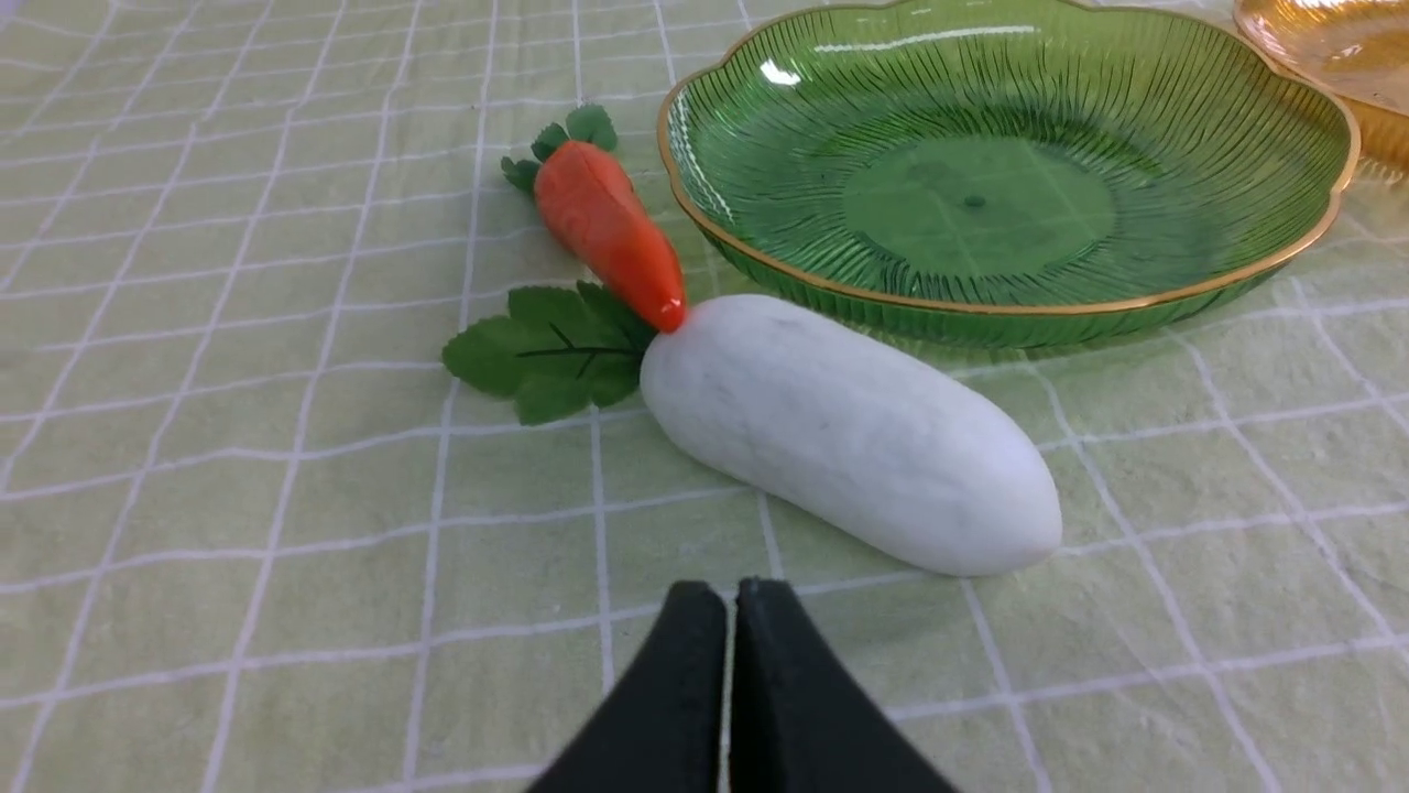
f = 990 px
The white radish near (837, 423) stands 4.9 centimetres high.
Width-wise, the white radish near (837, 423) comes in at 4.9 centimetres.
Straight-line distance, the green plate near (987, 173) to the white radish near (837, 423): 21.3 centimetres.
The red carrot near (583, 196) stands 5.2 centimetres high.
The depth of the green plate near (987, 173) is 41.9 centimetres.
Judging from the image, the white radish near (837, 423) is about 12.2 centimetres long.
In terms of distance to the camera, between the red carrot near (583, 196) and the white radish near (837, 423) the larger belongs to the red carrot.
